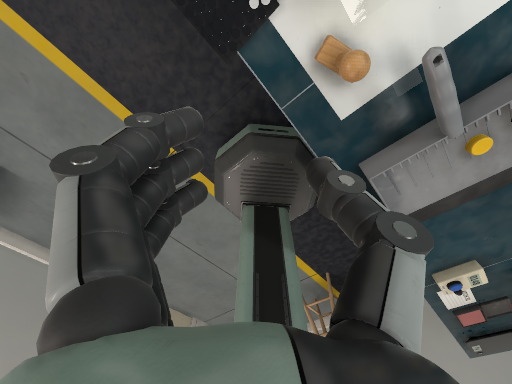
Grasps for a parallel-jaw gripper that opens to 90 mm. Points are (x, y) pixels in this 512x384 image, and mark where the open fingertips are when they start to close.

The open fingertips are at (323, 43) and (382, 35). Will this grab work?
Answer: No

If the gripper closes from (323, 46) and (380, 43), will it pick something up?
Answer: No

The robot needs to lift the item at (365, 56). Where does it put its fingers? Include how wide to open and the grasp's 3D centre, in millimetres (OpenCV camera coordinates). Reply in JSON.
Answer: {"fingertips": [[336, 87], [363, 37]], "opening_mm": 53, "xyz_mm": [106, -147, 260]}

